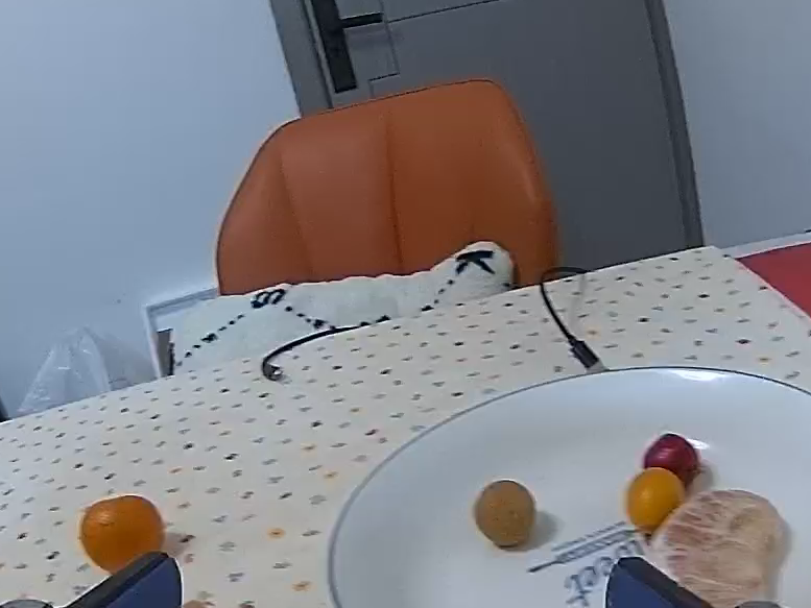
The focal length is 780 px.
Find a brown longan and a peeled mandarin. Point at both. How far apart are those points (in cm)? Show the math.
Brown longan: at (504, 512), depth ~ 30.6 cm
Peeled mandarin: at (725, 541), depth ~ 24.9 cm
Difference in the image plane ~ 7.1 cm
Depth difference = 30.6 - 24.9 = 5.7 cm
Total distance = sqrt(difference in the image plane**2 + depth difference**2) = sqrt(7.1**2 + 5.7**2) = 9.1 cm
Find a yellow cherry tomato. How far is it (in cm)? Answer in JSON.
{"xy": [656, 500], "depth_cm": 28.3}
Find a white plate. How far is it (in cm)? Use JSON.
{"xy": [442, 526], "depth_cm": 32.0}
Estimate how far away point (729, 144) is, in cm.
151.3
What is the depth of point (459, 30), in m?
1.641
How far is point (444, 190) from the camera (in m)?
0.975
